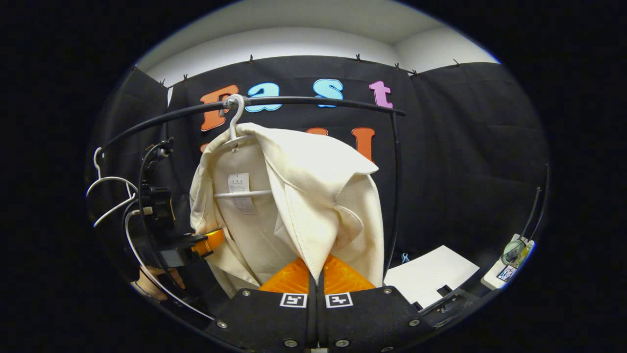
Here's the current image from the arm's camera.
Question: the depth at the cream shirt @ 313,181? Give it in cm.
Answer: 13.8 centimeters

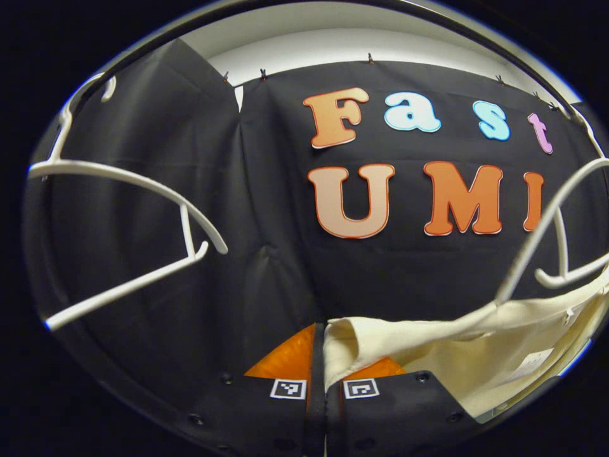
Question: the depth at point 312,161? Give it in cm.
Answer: 80.0 centimeters

